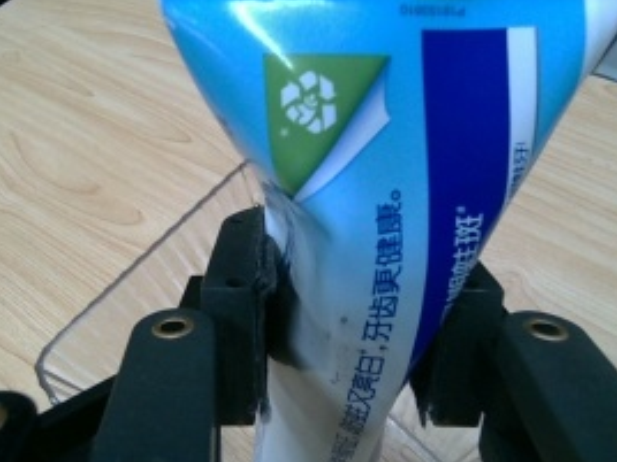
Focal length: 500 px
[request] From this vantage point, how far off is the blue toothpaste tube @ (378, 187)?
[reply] ~5.9 centimeters
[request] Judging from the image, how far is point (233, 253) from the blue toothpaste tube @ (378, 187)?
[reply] ~3.6 centimeters
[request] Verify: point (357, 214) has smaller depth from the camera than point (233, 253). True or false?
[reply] true
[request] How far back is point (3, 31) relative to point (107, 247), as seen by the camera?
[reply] ~13.5 centimeters
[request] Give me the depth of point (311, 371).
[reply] ~7.9 centimeters
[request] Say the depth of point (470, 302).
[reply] ~7.8 centimeters
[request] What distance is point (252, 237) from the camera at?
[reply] ~9.3 centimeters
